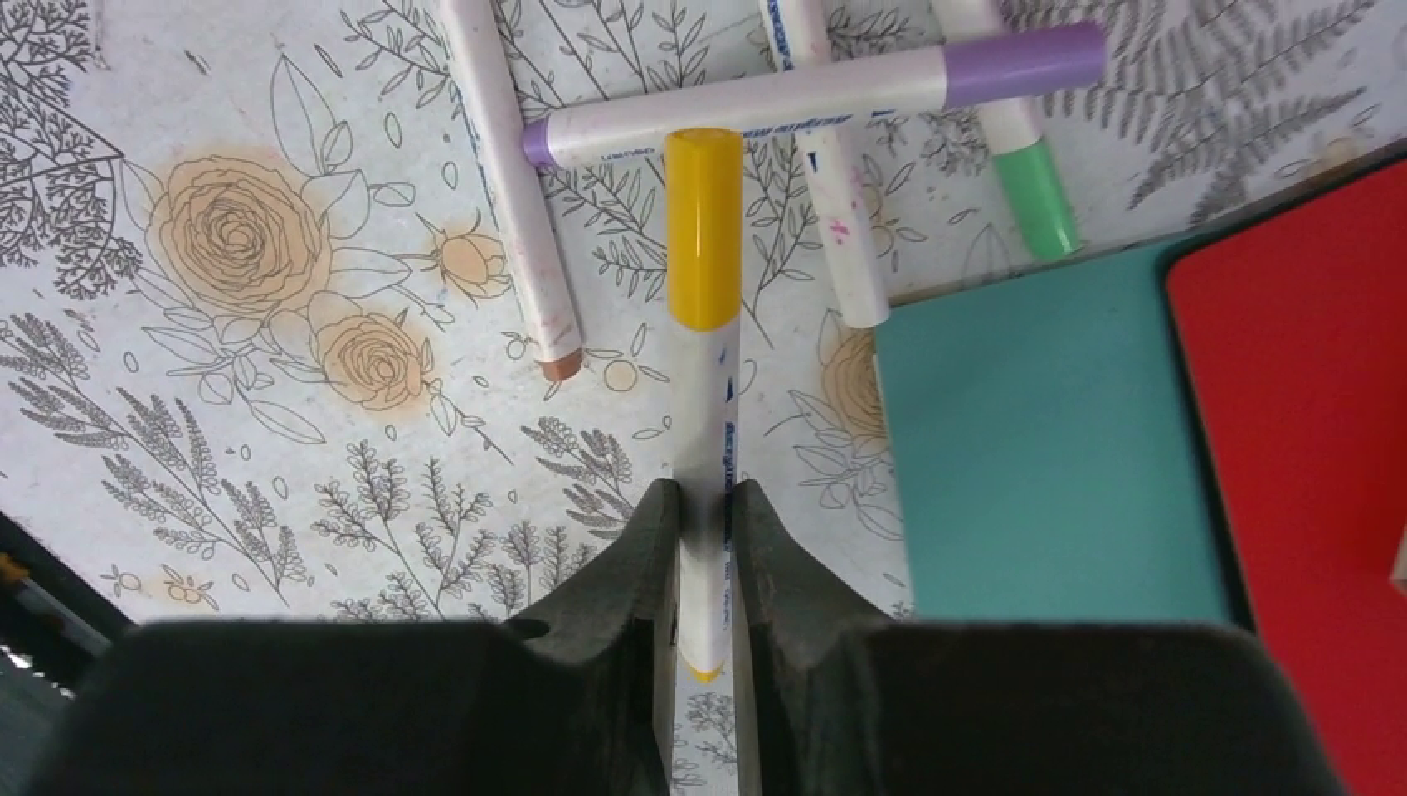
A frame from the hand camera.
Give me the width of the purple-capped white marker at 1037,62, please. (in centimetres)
1.2 cm

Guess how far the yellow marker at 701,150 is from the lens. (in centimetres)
10.5 cm

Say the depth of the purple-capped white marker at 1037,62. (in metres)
0.145 m

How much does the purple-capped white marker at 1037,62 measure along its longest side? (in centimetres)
12.4 cm

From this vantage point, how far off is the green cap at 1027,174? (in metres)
0.172 m

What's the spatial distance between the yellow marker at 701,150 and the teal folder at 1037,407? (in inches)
5.6 in

